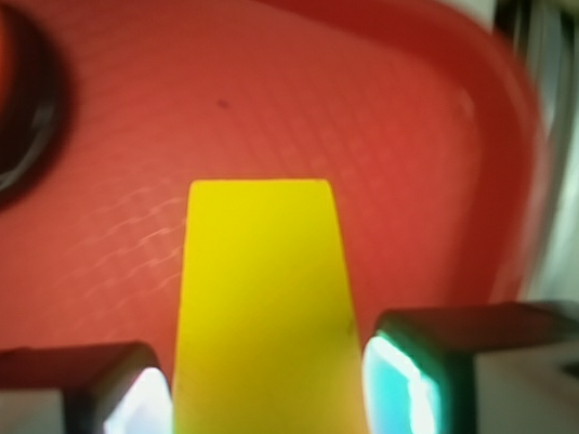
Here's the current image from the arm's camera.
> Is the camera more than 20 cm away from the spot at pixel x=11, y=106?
nope
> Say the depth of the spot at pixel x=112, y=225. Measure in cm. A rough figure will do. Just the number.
13
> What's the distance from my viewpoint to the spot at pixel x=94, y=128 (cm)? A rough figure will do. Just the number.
14
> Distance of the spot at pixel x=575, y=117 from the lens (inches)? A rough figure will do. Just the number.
7
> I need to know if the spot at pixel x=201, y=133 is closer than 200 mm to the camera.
yep
